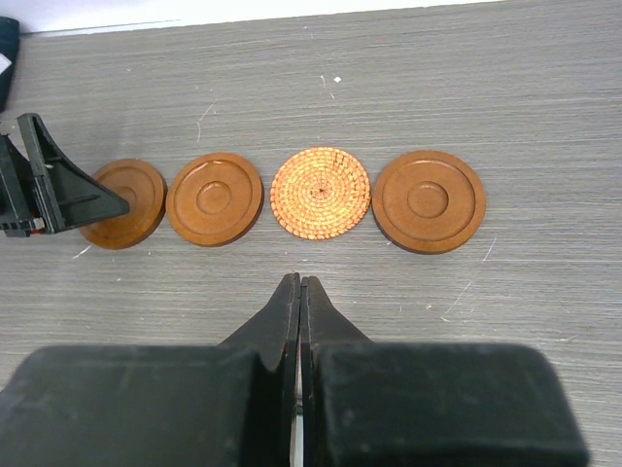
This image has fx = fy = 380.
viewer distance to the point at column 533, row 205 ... 369 mm
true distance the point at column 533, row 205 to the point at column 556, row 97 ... 131 mm
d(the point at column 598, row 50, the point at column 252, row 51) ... 397 mm
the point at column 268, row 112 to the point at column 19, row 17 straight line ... 428 mm
